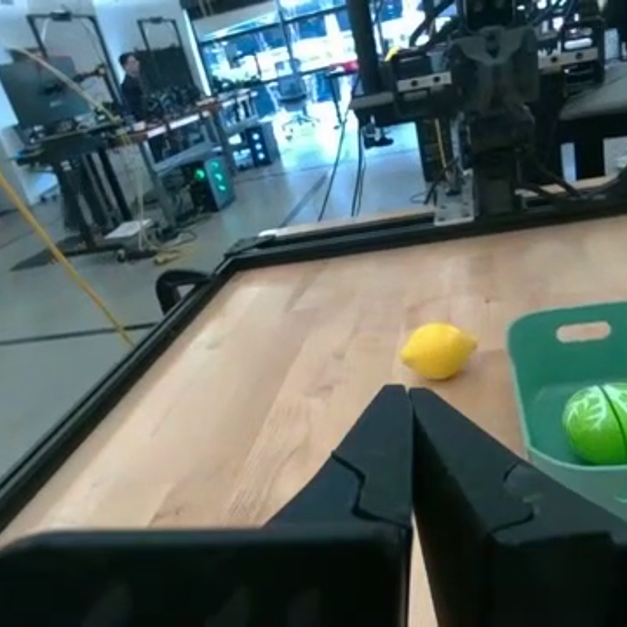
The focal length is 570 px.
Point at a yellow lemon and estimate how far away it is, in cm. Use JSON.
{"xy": [439, 347], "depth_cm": 41.6}
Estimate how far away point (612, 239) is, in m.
0.606
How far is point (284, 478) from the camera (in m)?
0.371
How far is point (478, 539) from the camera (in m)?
0.065
